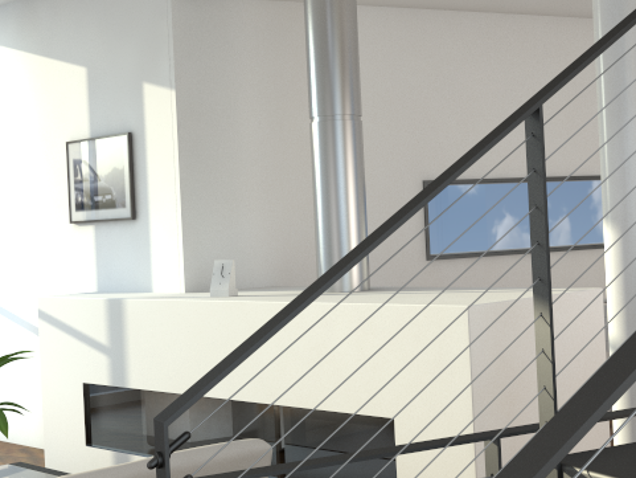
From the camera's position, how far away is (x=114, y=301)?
17.3 feet

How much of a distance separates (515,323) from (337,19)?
5.25ft

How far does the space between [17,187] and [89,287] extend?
87cm

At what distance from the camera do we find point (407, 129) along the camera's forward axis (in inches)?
232

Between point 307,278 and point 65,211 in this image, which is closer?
point 307,278

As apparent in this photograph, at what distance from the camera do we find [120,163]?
5.71m

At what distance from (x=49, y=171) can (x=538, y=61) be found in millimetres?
2658

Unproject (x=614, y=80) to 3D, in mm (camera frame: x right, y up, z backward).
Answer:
(811, 435, -3151)

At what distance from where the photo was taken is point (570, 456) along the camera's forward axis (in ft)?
7.19

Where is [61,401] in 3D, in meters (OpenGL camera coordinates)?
(-1.20, -0.76, -5.64)

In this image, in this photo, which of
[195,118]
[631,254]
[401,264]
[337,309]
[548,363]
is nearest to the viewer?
[548,363]

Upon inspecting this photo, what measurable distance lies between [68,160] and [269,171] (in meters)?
1.15

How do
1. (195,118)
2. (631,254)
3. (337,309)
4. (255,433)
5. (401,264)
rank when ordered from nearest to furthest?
(631,254)
(337,309)
(255,433)
(195,118)
(401,264)

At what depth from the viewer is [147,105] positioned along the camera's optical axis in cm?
556

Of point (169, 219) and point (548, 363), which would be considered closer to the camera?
point (548, 363)

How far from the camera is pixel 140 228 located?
565 centimetres

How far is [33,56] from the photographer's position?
6333mm

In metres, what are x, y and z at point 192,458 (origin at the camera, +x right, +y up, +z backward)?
(-0.31, -0.55, -3.01)

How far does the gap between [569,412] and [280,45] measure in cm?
464

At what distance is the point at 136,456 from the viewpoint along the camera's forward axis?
5.18 m

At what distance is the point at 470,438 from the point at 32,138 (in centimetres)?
464

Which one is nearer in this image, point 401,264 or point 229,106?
point 229,106

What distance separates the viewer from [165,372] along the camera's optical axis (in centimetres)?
499
